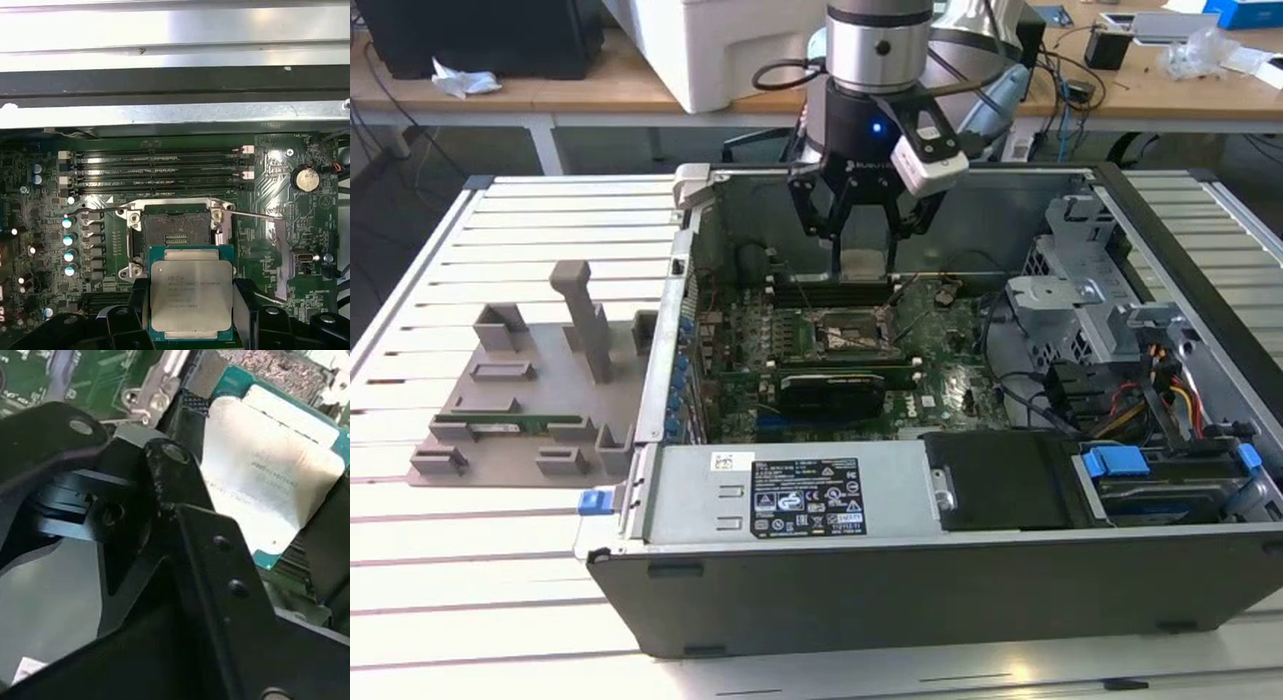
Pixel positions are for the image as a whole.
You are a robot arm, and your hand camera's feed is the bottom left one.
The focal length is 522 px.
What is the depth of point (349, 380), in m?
0.237
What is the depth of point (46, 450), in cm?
9.5
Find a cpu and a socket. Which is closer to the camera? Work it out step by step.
Cpu: at (265, 472), depth ≈ 15.1 cm
Socket: at (265, 354), depth ≈ 23.2 cm
Compare the depths: 15.1 < 23.2
Closer to the camera: cpu
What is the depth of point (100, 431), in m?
0.110
